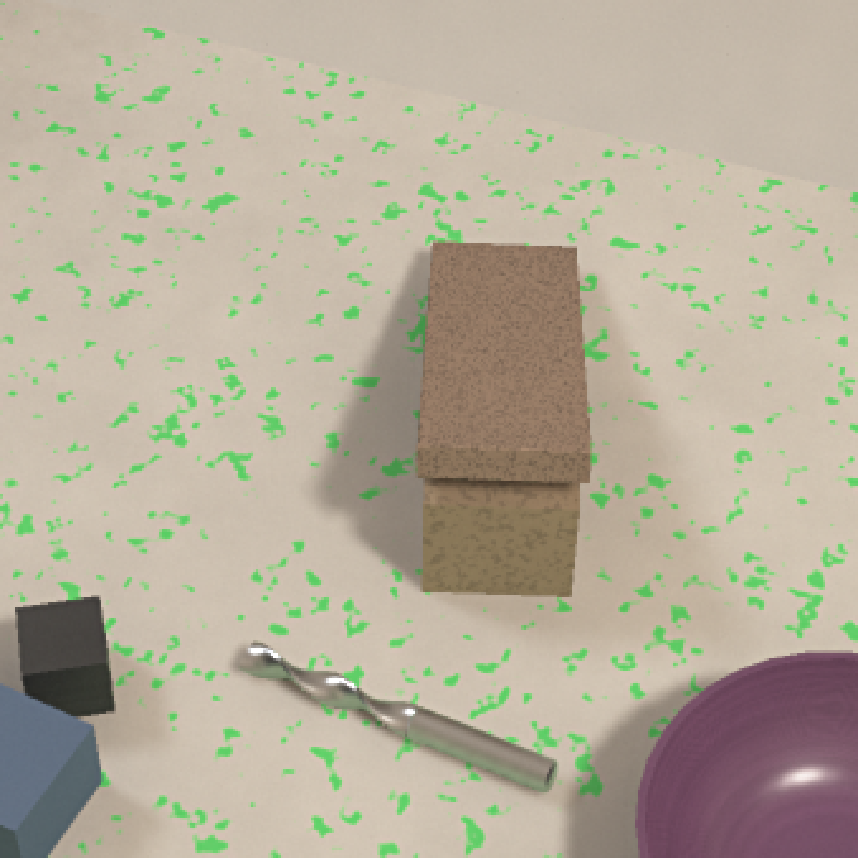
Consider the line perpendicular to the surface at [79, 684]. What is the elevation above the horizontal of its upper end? Approx. 0°.
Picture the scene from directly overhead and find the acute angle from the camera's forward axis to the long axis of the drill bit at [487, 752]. Approx. 65°.
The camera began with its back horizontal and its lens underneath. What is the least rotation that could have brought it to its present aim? Approx. 42°.
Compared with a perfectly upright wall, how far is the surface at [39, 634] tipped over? Approx. 90°.
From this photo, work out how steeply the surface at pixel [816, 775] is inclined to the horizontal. Approx. 34°.
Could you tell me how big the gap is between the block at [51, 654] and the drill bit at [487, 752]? Approx. 4.4 cm.
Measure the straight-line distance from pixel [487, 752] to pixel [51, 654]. Approx. 15.1 cm.
